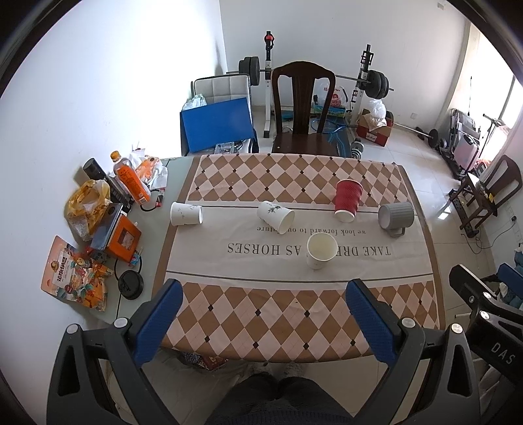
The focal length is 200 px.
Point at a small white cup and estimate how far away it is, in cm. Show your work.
Pixel: (185, 213)
Opposite edges: (186, 203), (186, 224)
Apparent size = 224 - 203 = 21 px
True size ~ 6.3 cm
Depth = focal length * true size / apparent size = 200 * 6.3 / 21 = 60.0 cm
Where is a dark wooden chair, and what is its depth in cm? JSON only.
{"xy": [303, 110], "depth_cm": 124.9}
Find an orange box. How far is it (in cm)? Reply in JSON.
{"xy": [122, 240], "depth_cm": 50.7}
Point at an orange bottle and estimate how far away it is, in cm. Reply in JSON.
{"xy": [129, 180], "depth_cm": 55.7}
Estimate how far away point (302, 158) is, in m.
0.76
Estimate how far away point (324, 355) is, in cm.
40.4
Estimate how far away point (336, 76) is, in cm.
156.9
